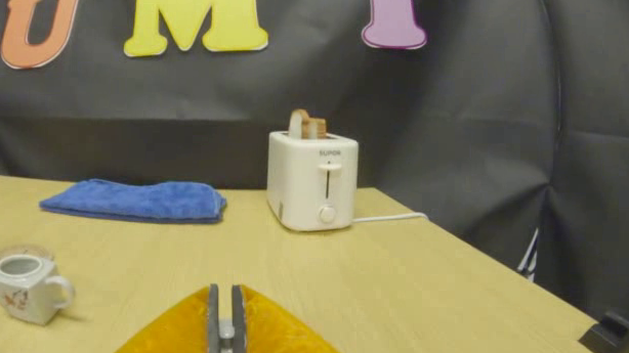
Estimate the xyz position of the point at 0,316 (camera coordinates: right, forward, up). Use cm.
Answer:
(-28.7, 18.1, -17.7)

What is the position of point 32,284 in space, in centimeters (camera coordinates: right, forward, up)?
(-22.5, 18.6, -11.7)

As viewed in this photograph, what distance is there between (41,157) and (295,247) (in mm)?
736

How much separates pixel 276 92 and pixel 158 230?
1.352ft

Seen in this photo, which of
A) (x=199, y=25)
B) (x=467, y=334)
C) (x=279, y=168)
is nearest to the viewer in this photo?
(x=467, y=334)

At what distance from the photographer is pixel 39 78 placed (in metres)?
0.611

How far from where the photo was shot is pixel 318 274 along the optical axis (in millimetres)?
405

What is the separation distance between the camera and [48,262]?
0.731 ft

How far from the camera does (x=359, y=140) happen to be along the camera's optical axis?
0.753m

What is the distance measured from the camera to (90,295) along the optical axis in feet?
0.908

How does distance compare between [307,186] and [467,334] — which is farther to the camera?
[307,186]

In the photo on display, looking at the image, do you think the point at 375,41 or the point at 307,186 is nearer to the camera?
the point at 307,186

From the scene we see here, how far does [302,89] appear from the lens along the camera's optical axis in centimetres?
69.6

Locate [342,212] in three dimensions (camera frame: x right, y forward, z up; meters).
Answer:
(0.049, 0.546, -0.068)

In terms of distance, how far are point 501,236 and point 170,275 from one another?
77.7cm

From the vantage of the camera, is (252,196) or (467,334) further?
(252,196)

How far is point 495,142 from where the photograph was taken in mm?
711

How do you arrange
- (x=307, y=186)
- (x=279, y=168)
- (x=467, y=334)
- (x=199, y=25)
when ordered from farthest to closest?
(x=199, y=25) → (x=279, y=168) → (x=307, y=186) → (x=467, y=334)

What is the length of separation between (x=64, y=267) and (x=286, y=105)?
22.15 inches

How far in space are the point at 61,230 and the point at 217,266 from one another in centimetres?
28.4

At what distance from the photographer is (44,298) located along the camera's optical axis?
0.653 feet

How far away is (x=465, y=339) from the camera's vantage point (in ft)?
0.857

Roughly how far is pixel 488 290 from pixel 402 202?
1.472 feet
